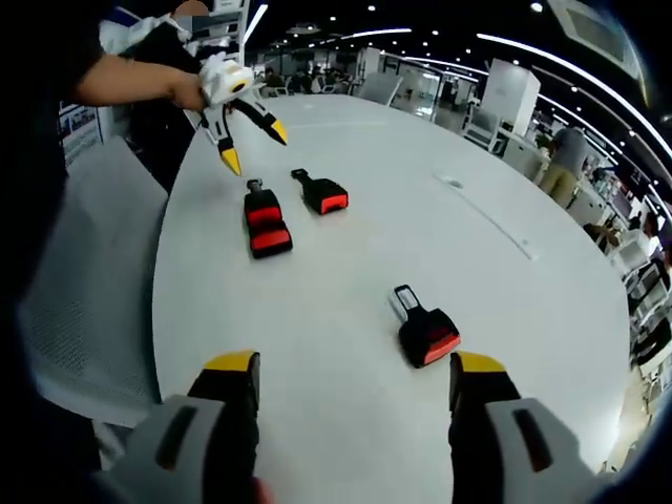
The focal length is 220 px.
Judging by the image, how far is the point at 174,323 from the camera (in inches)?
7.36

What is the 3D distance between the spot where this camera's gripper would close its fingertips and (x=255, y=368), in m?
0.06

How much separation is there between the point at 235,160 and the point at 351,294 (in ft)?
0.87

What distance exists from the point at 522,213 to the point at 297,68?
5.45 m

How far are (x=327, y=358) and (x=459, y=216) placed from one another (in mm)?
329

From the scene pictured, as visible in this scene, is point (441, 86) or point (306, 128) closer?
point (306, 128)

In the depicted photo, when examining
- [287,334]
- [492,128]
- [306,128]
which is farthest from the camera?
[492,128]

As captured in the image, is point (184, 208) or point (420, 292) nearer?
point (420, 292)

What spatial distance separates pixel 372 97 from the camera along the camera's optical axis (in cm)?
138.3

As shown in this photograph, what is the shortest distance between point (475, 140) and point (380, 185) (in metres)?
2.84

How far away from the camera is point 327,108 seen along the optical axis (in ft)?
2.99

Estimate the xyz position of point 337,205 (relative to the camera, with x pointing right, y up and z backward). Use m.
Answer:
(-0.009, 0.077, -0.321)

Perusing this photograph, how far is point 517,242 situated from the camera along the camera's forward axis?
0.34 m

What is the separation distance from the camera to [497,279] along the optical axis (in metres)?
0.27

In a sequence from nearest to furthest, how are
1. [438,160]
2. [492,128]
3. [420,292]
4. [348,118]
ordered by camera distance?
[420,292]
[438,160]
[348,118]
[492,128]

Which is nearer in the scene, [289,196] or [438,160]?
[289,196]

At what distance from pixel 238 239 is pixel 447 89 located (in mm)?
6108

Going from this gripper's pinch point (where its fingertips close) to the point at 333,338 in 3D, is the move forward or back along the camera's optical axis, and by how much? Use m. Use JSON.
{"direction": "forward", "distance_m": 0.077}

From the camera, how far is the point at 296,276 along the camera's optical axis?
0.810 ft

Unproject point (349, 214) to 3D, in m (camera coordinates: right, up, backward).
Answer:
(0.008, 0.065, -0.330)

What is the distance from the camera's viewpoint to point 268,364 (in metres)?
0.18

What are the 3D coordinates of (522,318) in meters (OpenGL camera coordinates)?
(0.246, -0.084, -0.225)

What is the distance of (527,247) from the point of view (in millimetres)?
333

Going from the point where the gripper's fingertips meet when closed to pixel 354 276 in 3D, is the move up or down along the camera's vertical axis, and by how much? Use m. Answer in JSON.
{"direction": "up", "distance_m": 0.040}

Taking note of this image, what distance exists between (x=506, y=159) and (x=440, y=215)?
293.8 cm

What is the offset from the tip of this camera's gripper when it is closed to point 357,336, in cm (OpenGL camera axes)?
(0.9, -1.4, -8.1)

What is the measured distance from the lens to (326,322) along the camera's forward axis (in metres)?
0.21
